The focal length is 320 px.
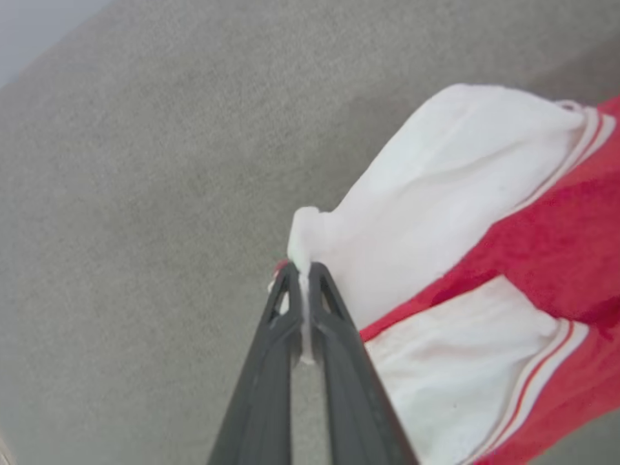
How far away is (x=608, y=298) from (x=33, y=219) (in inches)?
16.09

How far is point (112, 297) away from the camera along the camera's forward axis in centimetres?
23.2

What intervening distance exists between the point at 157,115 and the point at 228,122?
0.06 m

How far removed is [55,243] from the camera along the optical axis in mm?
240

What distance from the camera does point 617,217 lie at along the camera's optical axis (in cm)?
18.1

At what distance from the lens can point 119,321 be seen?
0.23 meters

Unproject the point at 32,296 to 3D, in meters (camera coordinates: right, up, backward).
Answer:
(-0.227, -0.053, -0.247)

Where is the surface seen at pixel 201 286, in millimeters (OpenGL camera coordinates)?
(-76, -37, -220)

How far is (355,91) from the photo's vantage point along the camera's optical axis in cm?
19.9

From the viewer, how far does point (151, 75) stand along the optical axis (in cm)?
22.3

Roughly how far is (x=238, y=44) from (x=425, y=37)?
0.12 metres

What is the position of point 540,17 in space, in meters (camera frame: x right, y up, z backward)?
(0.141, 0.132, -0.182)

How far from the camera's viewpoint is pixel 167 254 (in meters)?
0.22

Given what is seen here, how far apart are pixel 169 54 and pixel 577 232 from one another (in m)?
0.29

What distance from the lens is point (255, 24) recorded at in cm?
21.0

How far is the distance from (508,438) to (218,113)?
27.9 centimetres

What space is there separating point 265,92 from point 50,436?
13.13 inches

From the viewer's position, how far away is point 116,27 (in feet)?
0.76
